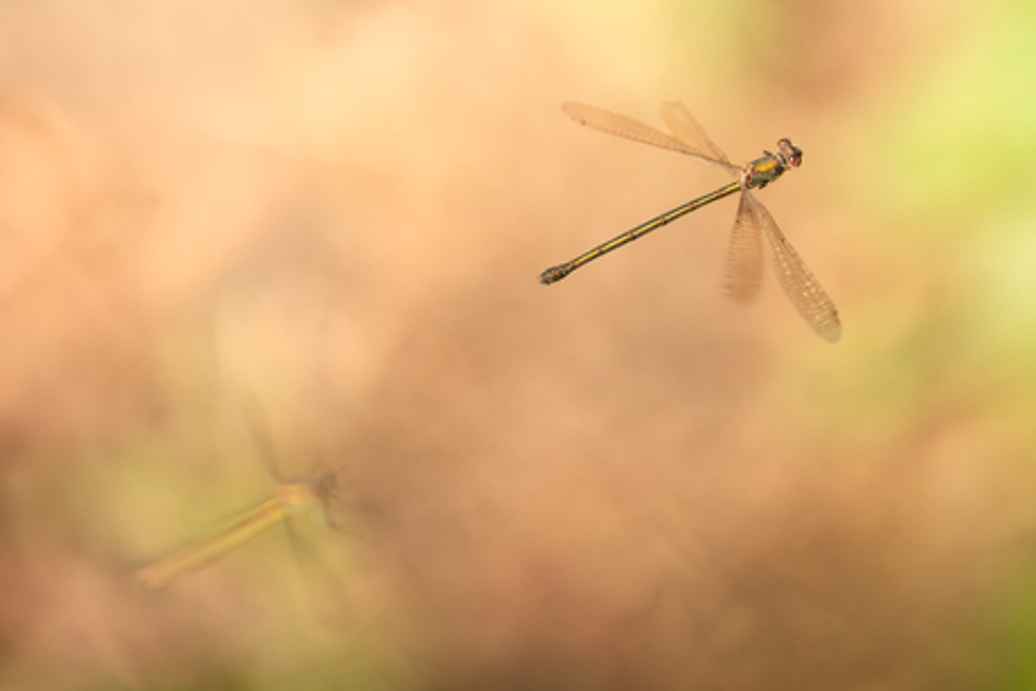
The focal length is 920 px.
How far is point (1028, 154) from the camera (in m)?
0.13
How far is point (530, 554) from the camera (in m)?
0.14
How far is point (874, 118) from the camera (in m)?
0.13
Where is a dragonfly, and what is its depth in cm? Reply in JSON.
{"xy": [744, 221], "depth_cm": 13.2}
